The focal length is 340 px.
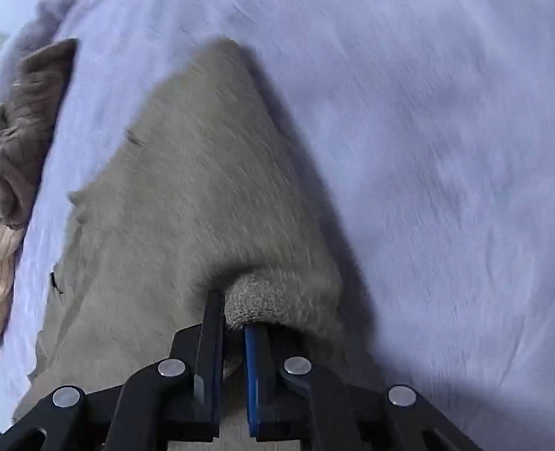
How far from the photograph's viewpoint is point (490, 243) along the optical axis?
0.301 ft

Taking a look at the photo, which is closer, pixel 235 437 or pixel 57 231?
pixel 235 437

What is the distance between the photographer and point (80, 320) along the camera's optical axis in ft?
0.78

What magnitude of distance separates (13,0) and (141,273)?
2.11m

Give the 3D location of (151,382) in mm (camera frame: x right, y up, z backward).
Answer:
(-29, -38, -72)

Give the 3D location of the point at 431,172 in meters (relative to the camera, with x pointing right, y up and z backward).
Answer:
(0.052, 0.017, -0.105)

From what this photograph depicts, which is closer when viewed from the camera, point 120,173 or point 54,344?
point 120,173

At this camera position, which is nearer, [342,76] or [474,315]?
[474,315]

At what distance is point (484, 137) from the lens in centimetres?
9.3

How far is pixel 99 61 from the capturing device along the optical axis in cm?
32.4

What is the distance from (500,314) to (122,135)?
26.2cm

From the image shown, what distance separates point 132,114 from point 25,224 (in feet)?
1.35

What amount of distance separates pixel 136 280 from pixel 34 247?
378 mm

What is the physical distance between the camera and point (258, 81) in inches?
6.07

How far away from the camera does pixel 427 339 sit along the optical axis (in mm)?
99

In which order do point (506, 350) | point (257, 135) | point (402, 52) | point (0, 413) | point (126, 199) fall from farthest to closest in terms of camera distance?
point (0, 413) > point (126, 199) > point (257, 135) > point (402, 52) > point (506, 350)

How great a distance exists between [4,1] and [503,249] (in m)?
2.25

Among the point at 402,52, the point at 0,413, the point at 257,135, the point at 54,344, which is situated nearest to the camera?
the point at 402,52

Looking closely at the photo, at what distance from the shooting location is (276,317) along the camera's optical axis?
10.4 cm

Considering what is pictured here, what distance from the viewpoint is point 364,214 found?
120mm

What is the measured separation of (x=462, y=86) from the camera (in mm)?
97

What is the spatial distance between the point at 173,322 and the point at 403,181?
0.13 m

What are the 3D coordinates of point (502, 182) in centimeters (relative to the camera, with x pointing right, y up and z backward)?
(7.2, 1.3, -9.0)
